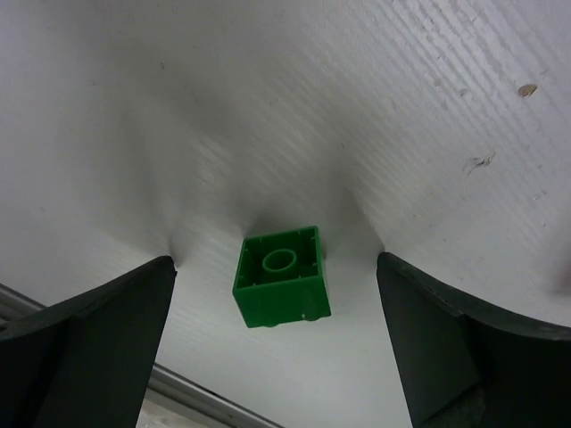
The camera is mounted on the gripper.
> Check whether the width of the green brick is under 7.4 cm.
Yes.
